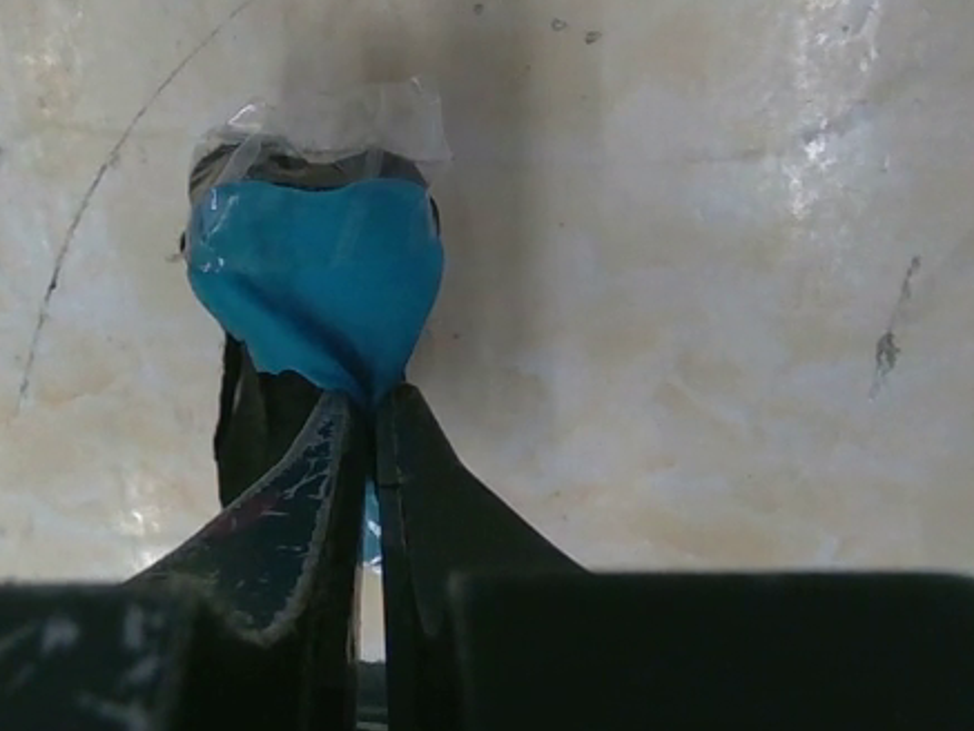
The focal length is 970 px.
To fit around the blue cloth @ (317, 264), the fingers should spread 0.034 m.
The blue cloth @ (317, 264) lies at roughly 0.130 m from the camera.
